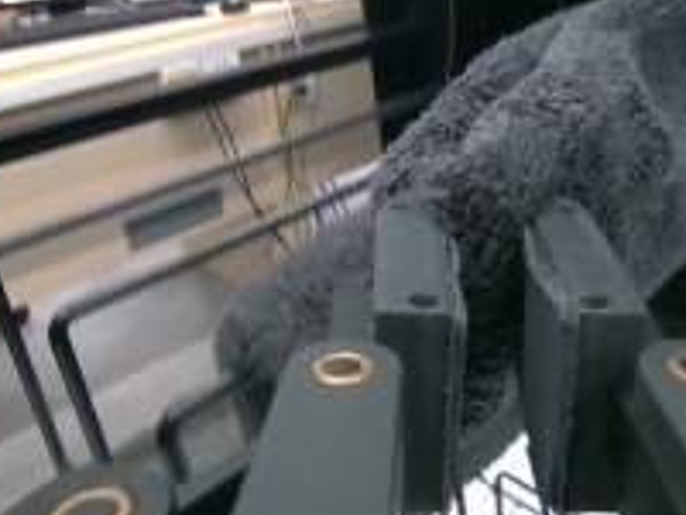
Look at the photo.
farther target (point column 440, row 369, point column 639, row 53): Point column 639, row 53.
range to point column 358, row 156: 1.75m.
3D distance between point column 440, row 369 and point column 166, row 245: 1.51m.
nearer of point column 358, row 53 and point column 32, row 128: Point column 32, row 128.
point column 149, row 132 distance to camera: 1.44m.
estimated 3D distance, point column 358, row 53 to point column 358, row 156: 0.49m.
point column 166, row 245 depth from viewpoint: 1.54m.
